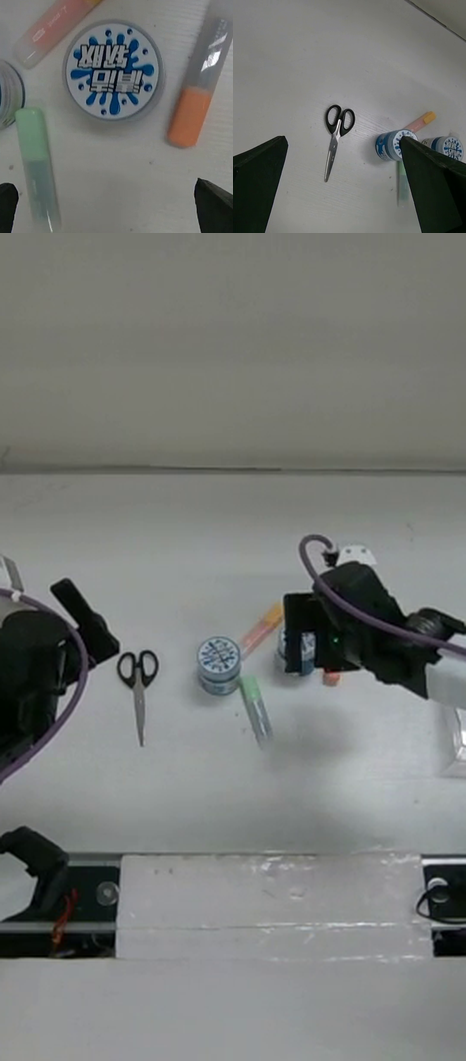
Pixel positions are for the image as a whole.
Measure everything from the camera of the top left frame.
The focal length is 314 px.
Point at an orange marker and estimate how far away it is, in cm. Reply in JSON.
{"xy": [205, 71], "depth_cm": 23.9}
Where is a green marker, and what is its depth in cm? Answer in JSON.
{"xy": [37, 165], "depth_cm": 27.5}
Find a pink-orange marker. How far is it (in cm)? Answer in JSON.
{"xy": [69, 8], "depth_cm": 24.7}
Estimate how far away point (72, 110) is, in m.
0.270
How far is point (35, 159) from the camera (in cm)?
27.4
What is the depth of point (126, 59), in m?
0.189
